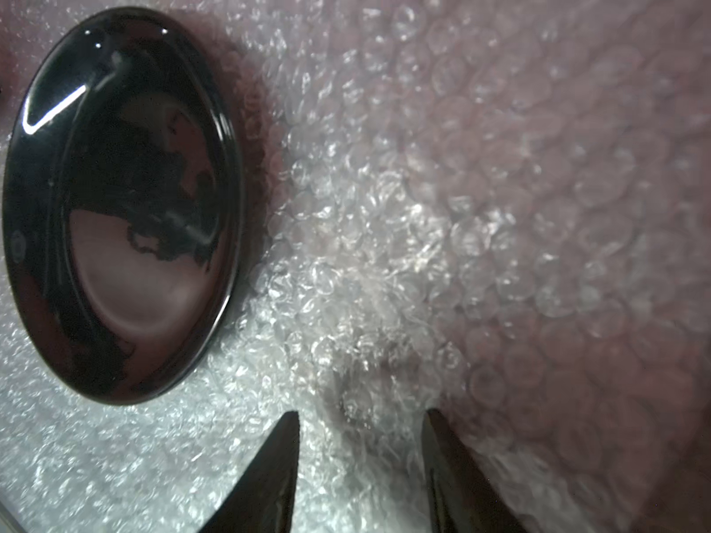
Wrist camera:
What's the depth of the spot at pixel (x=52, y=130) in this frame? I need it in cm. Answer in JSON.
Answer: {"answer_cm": 14.3}
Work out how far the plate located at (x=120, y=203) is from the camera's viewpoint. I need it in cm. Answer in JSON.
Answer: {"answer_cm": 13.9}
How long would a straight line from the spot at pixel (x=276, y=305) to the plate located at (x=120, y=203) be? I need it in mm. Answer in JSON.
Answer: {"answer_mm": 92}
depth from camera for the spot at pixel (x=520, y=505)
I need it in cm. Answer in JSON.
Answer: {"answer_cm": 8.9}
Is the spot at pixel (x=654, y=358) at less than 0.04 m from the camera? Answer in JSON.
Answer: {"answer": false}
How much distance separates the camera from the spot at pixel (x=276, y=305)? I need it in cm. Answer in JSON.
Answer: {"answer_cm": 11.7}
